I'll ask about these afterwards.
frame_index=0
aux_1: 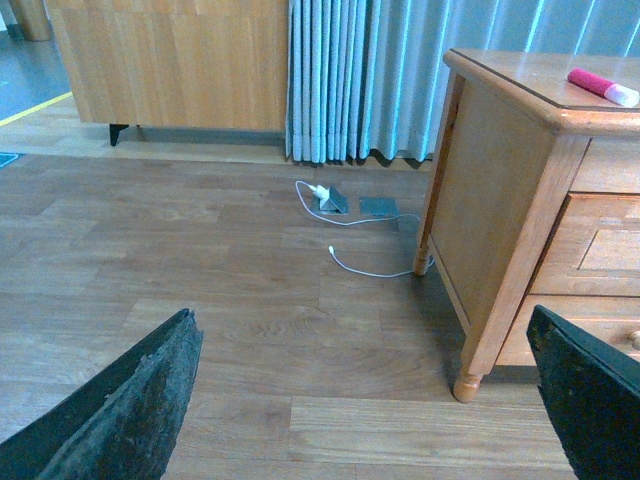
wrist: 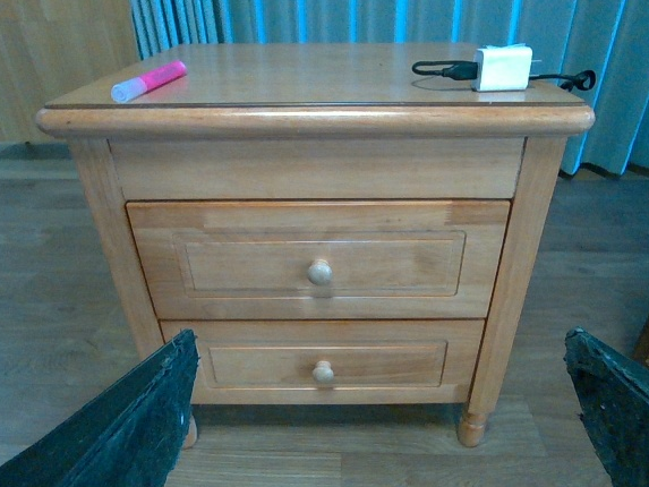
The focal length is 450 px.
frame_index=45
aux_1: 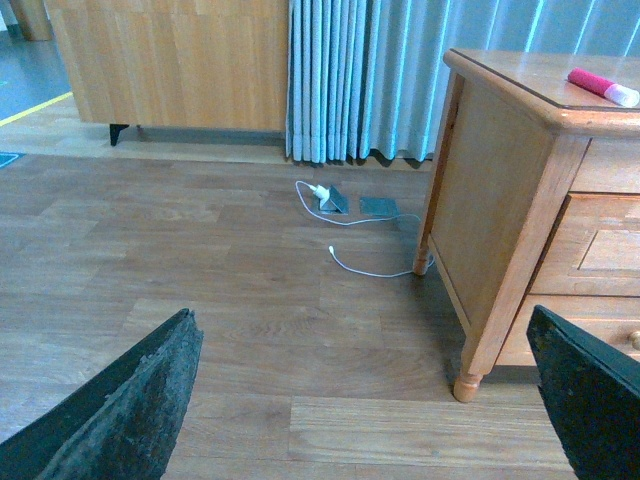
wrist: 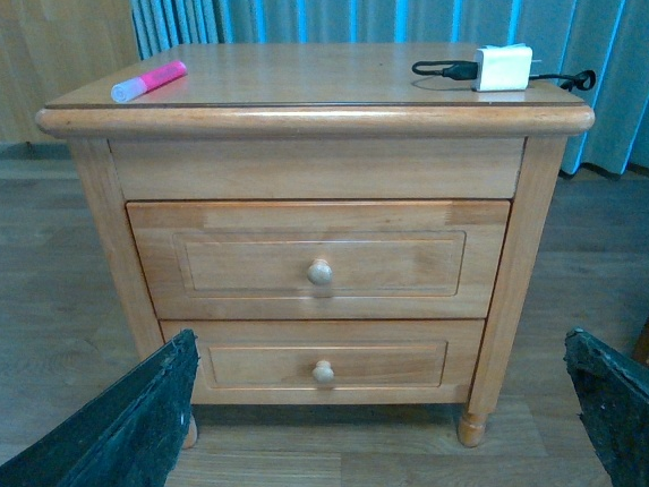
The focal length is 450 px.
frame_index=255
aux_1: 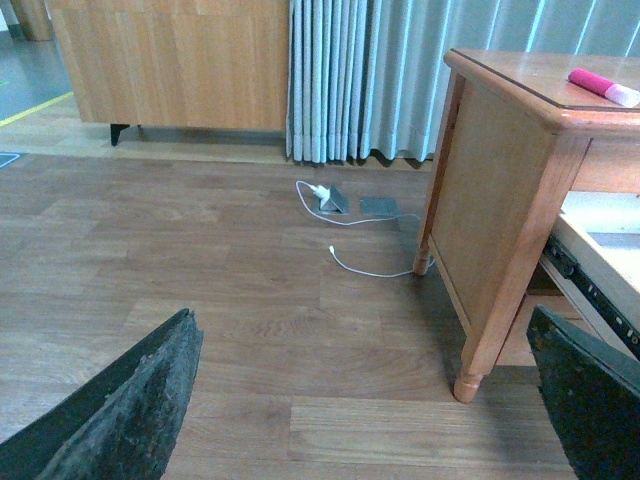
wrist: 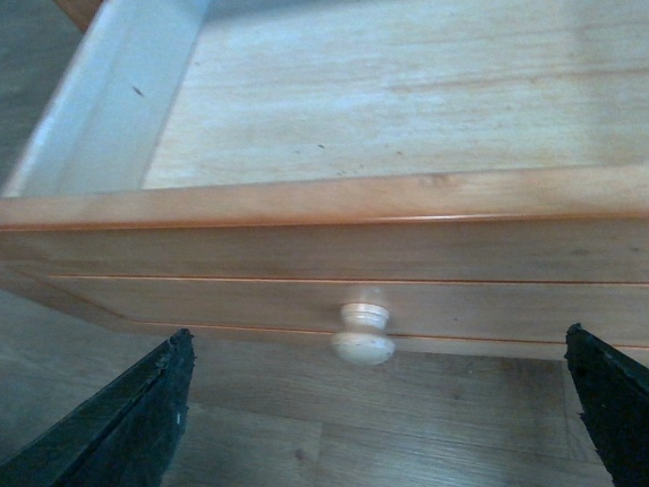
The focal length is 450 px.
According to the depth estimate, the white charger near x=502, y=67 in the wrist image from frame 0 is 0.41 metres from the camera.
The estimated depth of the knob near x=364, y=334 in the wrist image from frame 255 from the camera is 0.16 metres.
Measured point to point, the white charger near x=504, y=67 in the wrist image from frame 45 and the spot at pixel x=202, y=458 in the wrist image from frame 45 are 0.64 metres apart.
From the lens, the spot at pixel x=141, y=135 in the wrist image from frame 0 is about 0.39 metres away.
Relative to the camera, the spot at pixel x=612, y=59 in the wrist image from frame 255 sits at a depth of 0.24 metres.
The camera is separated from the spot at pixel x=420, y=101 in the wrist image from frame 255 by 0.26 metres.
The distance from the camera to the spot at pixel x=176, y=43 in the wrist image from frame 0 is 1.24 metres.
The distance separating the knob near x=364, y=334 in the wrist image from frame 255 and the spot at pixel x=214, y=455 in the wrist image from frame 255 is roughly 0.42 metres.
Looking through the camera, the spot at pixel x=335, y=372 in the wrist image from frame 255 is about 0.52 metres away.
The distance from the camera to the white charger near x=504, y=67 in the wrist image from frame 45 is 0.41 metres.
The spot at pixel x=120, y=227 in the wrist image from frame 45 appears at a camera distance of 0.45 metres.
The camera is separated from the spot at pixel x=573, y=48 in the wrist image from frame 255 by 0.25 metres.
